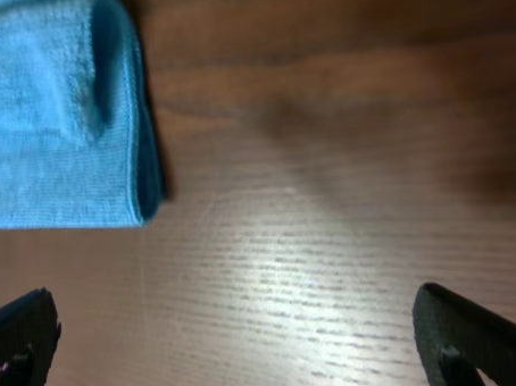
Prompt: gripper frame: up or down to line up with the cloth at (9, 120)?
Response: up

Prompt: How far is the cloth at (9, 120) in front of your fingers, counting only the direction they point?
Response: 11.0cm

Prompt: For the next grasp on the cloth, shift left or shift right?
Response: left

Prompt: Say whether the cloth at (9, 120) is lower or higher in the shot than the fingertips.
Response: higher

